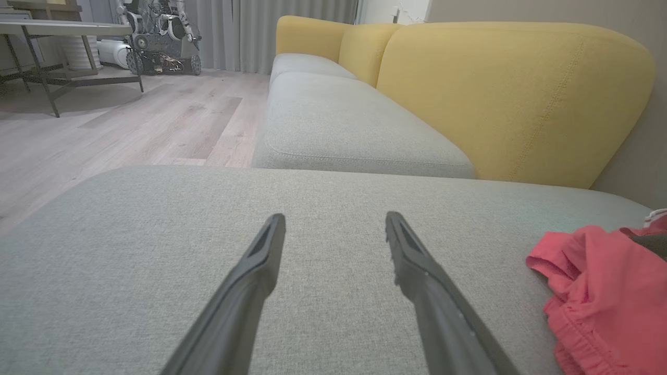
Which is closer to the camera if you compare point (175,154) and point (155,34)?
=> Point (175,154)
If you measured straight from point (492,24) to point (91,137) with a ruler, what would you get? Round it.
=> 174 cm
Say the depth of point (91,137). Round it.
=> 120 cm
